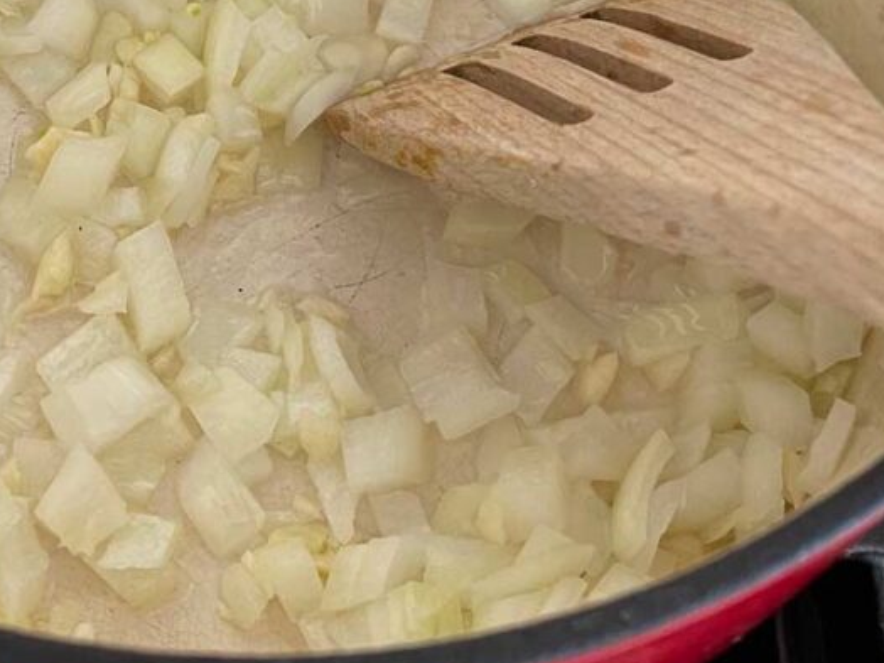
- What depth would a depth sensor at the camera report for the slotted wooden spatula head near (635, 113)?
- The slotted wooden spatula head near (635, 113) lies at roughly 388 millimetres from the camera.
